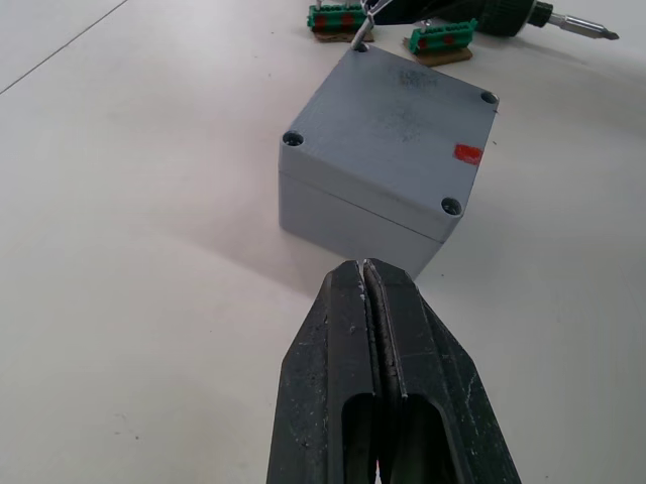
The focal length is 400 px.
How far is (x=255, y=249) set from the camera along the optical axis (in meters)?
0.168

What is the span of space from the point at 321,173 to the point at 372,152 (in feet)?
0.063

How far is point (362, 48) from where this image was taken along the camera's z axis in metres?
0.168

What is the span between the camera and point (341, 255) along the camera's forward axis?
0.170 meters

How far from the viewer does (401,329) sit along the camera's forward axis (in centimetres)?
6.6

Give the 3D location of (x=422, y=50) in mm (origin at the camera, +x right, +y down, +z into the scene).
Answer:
(63, -119, 247)

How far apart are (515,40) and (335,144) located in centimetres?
22.3

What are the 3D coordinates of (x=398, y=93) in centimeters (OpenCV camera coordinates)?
(3.0, -5.8, 15.5)

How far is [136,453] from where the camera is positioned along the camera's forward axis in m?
0.125

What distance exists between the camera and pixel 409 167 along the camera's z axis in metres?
0.135

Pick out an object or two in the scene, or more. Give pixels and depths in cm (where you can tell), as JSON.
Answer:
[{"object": "electric screwdriver", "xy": [545, 13]}, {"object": "lid", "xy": [394, 125], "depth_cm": 14.5}]

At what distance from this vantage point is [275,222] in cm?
17.6

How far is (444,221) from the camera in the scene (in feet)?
0.424

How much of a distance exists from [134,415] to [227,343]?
3.8cm

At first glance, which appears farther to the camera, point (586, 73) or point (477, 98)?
point (586, 73)

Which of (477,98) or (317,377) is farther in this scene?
(477,98)

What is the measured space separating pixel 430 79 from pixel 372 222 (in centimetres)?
6.8

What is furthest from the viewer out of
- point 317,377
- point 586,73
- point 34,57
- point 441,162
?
point 586,73
